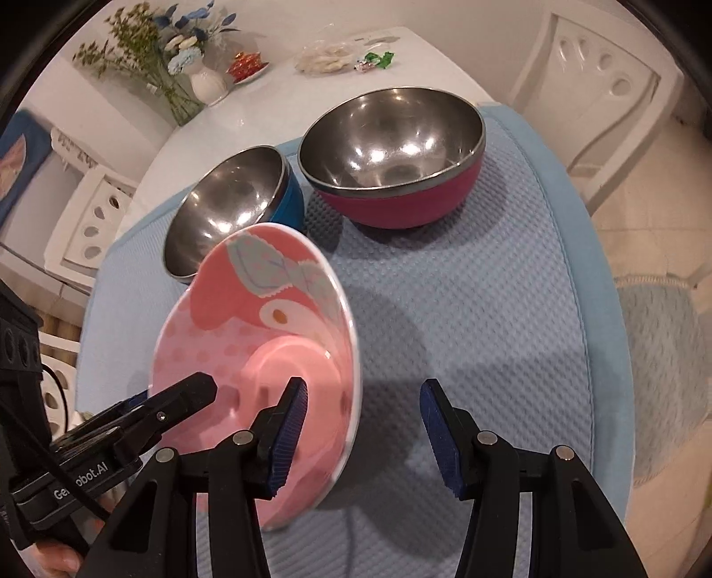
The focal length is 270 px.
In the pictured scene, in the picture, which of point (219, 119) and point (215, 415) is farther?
point (219, 119)

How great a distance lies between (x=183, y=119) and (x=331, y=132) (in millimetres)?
799

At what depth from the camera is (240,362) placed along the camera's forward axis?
0.170 meters

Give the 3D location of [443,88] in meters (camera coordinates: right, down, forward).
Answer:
(0.112, -0.296, 0.252)

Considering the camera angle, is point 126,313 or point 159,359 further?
point 126,313

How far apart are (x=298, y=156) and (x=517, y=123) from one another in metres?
0.220

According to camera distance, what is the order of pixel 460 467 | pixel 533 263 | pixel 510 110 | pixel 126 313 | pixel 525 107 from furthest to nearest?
pixel 525 107 > pixel 126 313 > pixel 510 110 > pixel 533 263 > pixel 460 467

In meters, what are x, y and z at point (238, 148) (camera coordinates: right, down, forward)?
(-0.181, -0.253, 0.331)

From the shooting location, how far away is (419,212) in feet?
0.456

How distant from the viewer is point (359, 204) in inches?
5.35

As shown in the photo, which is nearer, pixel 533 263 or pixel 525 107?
pixel 533 263

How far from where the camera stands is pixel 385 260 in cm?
18.0

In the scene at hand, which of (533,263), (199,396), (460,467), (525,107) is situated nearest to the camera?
(460,467)

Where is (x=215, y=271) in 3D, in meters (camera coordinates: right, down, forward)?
(-0.082, -0.025, 0.141)

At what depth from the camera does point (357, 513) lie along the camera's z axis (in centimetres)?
13.1

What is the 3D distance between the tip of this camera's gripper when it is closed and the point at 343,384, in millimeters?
25

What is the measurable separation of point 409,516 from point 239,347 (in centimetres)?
14.8

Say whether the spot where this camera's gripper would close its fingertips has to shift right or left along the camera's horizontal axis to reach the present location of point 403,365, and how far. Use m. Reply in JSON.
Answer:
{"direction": "right", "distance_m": 0.025}

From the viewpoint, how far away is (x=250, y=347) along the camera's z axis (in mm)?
172

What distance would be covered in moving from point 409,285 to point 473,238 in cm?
5.6

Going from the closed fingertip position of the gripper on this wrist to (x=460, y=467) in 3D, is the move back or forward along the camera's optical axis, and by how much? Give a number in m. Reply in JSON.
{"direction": "back", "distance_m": 0.064}

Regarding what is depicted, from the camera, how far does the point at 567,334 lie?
128mm

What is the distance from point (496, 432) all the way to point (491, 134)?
24.6 centimetres

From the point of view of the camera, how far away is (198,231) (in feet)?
0.634

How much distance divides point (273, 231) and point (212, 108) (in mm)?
790

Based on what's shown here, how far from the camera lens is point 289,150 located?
0.851 ft

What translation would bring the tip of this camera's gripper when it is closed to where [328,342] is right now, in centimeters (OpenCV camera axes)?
(-1.8, -2.0, 3.0)
